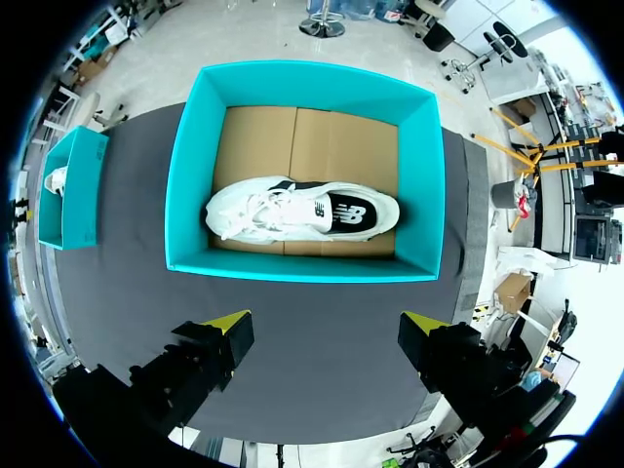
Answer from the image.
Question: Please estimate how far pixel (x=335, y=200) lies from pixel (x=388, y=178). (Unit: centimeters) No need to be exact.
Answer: 14 cm

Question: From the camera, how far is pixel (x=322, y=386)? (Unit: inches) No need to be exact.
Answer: 16 in

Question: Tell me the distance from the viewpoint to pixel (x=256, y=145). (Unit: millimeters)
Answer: 330 mm

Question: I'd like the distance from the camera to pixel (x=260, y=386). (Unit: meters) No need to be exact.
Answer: 0.38 m

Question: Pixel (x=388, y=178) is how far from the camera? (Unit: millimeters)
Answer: 373 mm

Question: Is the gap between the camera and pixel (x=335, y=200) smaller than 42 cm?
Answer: Yep

